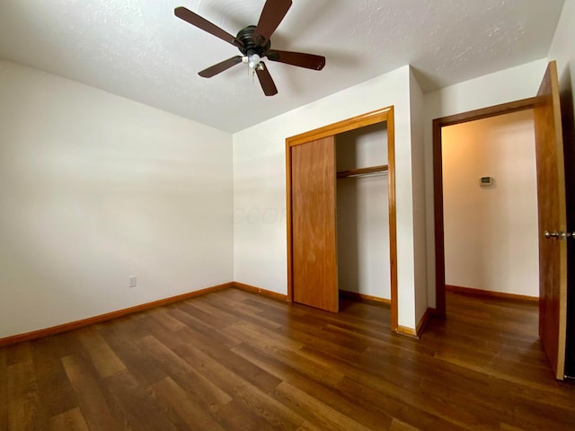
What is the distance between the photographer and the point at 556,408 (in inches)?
49.9

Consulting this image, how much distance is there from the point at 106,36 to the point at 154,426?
8.88 feet

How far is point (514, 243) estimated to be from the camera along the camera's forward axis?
9.66ft

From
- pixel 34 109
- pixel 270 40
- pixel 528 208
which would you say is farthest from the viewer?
pixel 528 208

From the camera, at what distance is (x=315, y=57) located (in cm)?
159

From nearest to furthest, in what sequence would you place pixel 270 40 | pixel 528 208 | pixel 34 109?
1. pixel 270 40
2. pixel 34 109
3. pixel 528 208

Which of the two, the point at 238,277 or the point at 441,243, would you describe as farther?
the point at 238,277

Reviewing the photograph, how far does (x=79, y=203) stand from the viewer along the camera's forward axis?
7.77ft

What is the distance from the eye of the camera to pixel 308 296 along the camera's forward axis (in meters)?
2.84

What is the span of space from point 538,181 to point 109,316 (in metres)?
4.46

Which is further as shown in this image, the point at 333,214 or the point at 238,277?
the point at 238,277

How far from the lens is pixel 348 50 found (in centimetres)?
192

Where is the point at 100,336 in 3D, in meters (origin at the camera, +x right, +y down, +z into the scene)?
(-1.82, 1.17, 2.16)

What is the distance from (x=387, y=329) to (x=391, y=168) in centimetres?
159

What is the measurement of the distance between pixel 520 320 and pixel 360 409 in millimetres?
2292

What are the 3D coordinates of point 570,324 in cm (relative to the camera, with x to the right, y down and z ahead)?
(196, 76, 154)

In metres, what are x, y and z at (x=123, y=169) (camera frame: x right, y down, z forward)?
(-1.96, -0.55, 2.67)

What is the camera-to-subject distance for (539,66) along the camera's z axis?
6.70 ft

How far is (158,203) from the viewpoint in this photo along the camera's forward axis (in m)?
2.95

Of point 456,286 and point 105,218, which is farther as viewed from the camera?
point 456,286

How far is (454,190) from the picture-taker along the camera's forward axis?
3.38 meters

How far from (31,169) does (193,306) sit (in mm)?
2169

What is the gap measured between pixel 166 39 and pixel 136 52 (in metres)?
0.37
